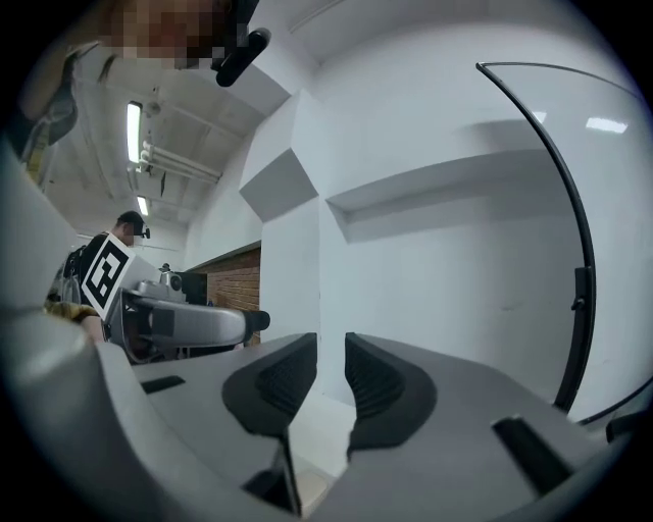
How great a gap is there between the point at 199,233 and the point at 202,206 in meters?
0.678

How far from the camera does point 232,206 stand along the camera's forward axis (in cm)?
129.0

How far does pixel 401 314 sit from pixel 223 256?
1.571 m

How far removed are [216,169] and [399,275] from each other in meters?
2.980

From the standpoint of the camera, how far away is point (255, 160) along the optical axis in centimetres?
61.1

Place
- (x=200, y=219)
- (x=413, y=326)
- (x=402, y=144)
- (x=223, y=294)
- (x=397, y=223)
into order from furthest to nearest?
1. (x=200, y=219)
2. (x=223, y=294)
3. (x=397, y=223)
4. (x=413, y=326)
5. (x=402, y=144)

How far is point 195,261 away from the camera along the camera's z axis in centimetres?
215.9

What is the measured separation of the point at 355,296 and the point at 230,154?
2602mm

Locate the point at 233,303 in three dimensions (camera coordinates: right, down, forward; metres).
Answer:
(-0.918, 0.426, 1.321)

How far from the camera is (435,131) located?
335 mm

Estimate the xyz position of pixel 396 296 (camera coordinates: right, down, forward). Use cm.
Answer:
(24.2, 13.2, 51.6)

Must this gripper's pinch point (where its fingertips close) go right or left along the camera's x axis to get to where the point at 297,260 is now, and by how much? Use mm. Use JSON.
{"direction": "left", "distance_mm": 108}

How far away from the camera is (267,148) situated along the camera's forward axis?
1.836 ft

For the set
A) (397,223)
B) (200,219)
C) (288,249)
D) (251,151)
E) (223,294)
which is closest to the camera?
(397,223)

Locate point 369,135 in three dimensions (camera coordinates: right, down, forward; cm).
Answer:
(15.4, -46.1, 47.1)

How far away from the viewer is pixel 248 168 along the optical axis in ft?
2.123

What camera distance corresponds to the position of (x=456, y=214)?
0.416 meters

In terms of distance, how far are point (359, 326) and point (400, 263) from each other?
0.962 ft

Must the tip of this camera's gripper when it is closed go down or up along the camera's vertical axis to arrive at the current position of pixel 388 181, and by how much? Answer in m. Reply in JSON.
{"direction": "up", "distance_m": 0.300}

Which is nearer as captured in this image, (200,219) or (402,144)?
(402,144)

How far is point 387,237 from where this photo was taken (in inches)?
22.01

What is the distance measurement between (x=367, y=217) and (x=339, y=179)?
0.625 feet

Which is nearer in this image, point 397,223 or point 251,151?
point 397,223

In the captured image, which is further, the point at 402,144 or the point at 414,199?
the point at 414,199

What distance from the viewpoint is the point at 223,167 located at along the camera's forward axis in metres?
1.906

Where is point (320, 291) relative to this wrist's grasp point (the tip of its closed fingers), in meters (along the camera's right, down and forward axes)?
(-0.017, 0.050, 0.386)

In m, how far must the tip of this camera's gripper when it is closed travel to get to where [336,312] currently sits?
0.464
